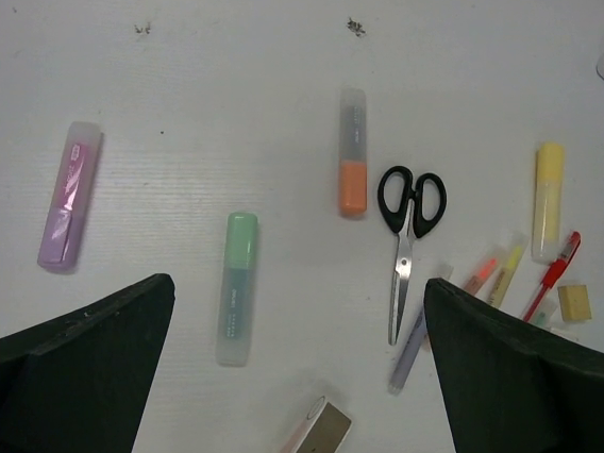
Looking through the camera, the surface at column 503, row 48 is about forty-four centimetres away.
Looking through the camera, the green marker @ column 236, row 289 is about thirty-two centimetres away.
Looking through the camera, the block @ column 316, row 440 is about twenty-nine centimetres away.
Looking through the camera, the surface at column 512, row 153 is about forty-one centimetres away.
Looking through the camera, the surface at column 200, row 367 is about thirty-two centimetres away.
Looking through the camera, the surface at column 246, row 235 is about thirty-three centimetres away.
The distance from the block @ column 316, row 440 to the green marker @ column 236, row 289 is twelve centimetres.
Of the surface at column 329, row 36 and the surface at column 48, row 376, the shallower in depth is the surface at column 48, row 376.
